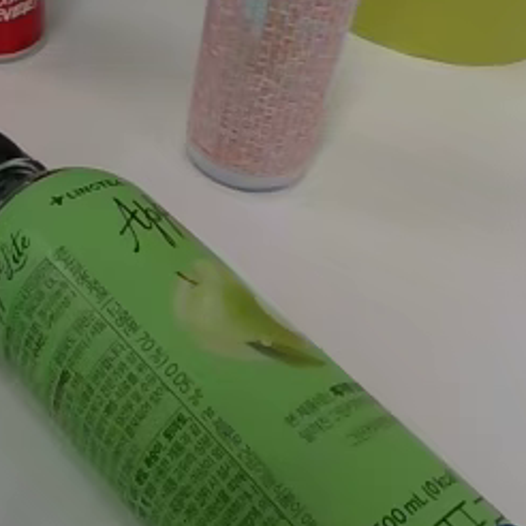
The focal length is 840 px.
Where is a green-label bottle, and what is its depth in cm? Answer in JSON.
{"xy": [221, 456], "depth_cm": 18.4}
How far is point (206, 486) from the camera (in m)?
0.18
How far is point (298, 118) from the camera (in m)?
0.31
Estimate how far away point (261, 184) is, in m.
0.33
